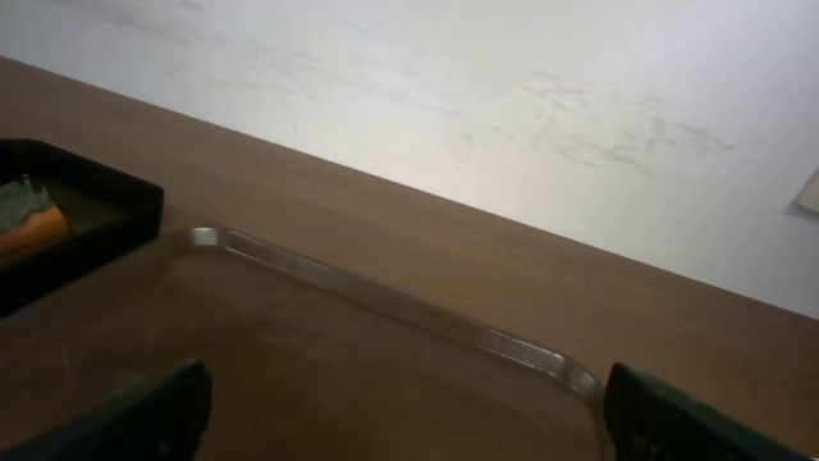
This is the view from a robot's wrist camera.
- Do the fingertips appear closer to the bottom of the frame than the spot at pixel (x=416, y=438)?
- No.
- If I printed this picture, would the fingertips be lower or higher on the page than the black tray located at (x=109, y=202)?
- The fingertips are lower in the picture.
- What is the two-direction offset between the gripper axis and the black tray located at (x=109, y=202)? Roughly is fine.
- You'd move 30 cm to the left and 8 cm down.
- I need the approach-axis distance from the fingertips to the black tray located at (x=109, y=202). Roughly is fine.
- About 32 cm along the axis.
